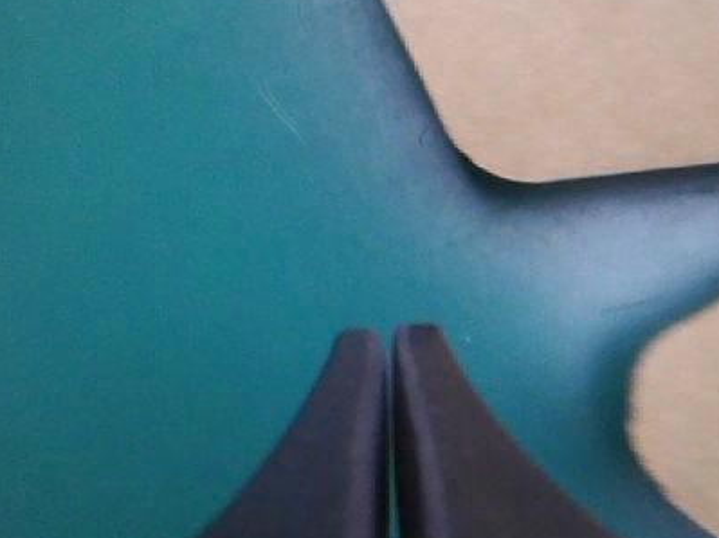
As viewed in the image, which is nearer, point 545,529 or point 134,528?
point 545,529

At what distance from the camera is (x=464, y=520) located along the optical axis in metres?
0.08

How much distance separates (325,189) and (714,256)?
9.4 cm

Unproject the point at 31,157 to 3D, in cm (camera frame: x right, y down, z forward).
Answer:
(-8.6, -3.0, 23.6)

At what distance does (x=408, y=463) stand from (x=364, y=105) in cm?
14.1

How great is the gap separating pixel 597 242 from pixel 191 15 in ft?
0.39

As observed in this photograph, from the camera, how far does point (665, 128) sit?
0.693 feet

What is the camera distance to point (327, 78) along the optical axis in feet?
0.74

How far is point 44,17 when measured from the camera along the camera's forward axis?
0.24 m

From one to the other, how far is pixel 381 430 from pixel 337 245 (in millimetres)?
128

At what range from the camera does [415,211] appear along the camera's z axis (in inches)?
8.66

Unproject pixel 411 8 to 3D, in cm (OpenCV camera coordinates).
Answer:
(1.3, -6.7, 22.1)

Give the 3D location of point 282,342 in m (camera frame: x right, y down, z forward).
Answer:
(-0.019, 0.018, 0.224)

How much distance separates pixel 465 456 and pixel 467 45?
15.3 cm

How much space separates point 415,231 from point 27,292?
0.332ft

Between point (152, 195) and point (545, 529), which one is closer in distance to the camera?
point (545, 529)

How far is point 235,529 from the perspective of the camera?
76 millimetres

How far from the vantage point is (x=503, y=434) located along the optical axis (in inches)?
3.58

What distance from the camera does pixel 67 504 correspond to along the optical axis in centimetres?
23.0

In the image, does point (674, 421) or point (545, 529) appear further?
point (674, 421)

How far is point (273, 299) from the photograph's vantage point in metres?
0.23
